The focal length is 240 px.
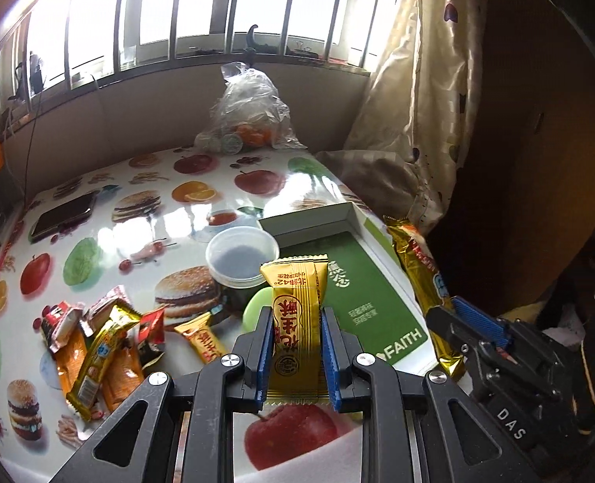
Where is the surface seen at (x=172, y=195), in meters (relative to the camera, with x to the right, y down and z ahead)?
(-0.212, -0.081, 0.364)

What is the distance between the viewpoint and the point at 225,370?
70mm

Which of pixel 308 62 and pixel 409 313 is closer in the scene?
pixel 409 313

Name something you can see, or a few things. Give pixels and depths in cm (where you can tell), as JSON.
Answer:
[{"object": "short yellow snack packet", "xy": [296, 291], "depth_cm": 11.5}, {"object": "box", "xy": [362, 291], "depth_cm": 27.5}, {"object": "white lid", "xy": [242, 257], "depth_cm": 21.6}, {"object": "green-lidded jar", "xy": [257, 311]}, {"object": "plastic bag", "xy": [250, 117], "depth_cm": 43.3}, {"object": "phone", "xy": [62, 217]}]

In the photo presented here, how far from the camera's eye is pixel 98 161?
16.69 inches

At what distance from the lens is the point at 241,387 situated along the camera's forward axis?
0.067 m

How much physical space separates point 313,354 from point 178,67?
24.48 inches

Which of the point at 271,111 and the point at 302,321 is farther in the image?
the point at 271,111

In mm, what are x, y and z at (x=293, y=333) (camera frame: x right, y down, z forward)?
(-2, 42, 105)

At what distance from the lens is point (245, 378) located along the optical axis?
2.77 inches

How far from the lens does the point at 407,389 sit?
62mm

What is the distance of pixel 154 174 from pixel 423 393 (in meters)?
0.512

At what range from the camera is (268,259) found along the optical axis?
21.9 cm

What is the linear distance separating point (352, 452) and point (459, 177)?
836 millimetres

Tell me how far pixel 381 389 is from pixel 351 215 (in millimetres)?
308

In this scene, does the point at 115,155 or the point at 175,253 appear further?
the point at 115,155

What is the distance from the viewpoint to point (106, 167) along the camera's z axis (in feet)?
1.370

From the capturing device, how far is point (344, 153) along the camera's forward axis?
0.679m
